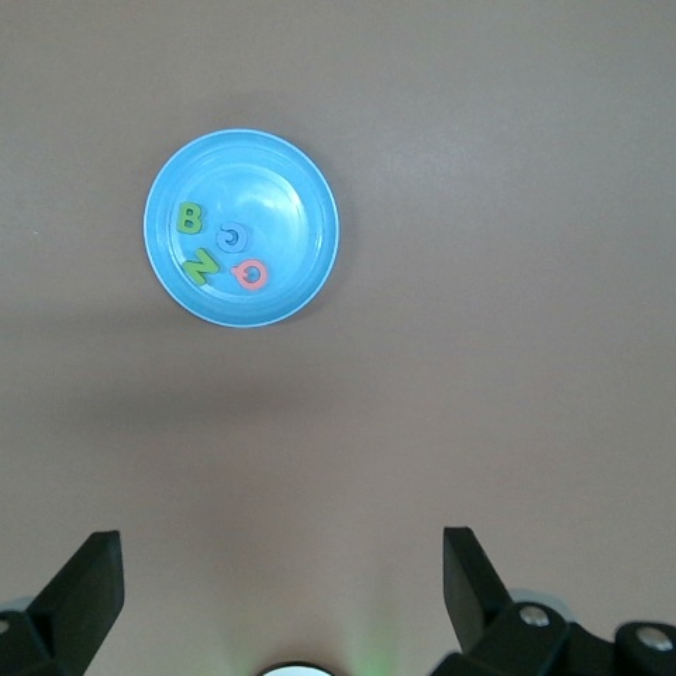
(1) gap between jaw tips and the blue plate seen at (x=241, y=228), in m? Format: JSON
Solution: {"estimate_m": 0.448}
